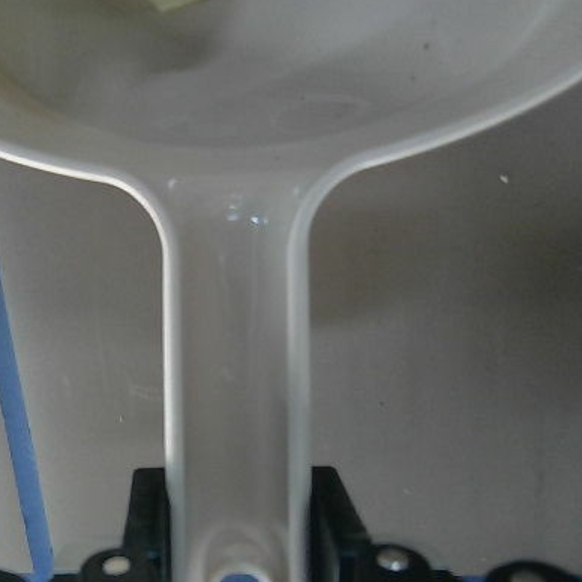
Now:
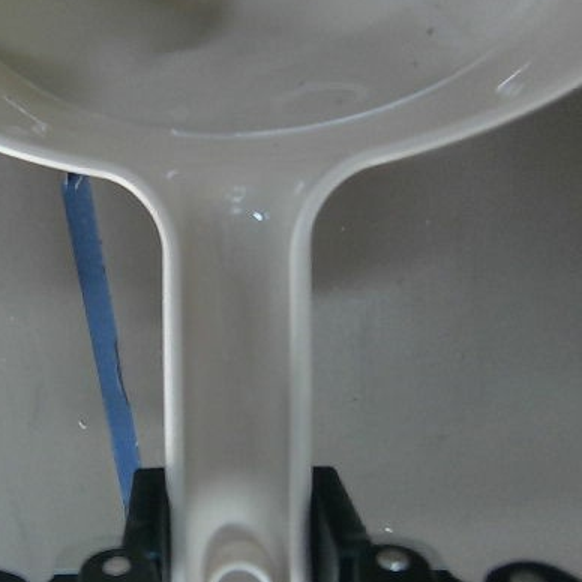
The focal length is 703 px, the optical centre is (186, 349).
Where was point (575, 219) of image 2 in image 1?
out of view
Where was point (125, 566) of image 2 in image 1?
on the gripper
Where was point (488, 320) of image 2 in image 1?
out of view
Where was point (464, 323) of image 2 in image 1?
out of view
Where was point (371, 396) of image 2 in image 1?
out of view
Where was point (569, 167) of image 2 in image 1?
out of view
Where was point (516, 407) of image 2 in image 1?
out of view
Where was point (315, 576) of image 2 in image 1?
on the gripper
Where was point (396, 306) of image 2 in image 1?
out of view
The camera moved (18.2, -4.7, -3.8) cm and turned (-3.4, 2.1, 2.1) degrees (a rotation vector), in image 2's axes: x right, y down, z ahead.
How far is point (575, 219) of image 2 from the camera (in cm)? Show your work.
Match in image 1: out of view, so can't triangulate
Depth ≈ 22.2 cm
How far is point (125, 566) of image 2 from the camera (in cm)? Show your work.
Match in image 1: it moves with the camera, so can't triangulate
Depth ≈ 11.0 cm
